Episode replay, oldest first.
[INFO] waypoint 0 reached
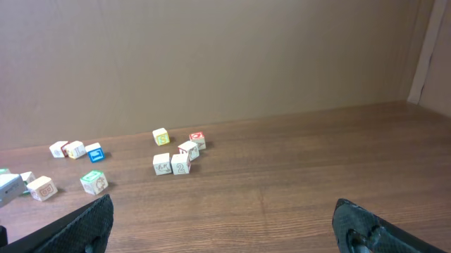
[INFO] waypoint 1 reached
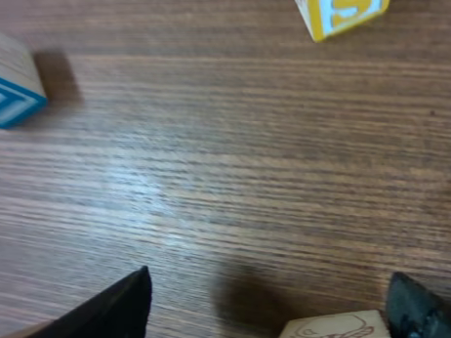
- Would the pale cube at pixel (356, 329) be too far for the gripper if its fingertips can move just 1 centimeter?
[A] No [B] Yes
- [B]
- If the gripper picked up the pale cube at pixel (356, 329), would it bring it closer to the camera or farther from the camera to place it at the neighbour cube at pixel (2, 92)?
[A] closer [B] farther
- [B]
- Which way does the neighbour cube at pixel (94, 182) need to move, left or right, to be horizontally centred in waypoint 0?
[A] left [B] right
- [B]
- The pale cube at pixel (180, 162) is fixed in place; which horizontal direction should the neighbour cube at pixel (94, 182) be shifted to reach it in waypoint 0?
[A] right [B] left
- [A]
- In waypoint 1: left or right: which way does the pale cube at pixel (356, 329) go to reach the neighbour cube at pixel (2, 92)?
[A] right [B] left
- [B]
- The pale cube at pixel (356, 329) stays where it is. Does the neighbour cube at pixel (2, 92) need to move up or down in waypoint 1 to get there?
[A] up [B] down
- [B]
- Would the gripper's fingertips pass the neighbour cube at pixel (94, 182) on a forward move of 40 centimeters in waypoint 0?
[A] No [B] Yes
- [B]
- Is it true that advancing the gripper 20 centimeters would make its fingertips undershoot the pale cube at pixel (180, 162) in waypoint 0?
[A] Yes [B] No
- [A]
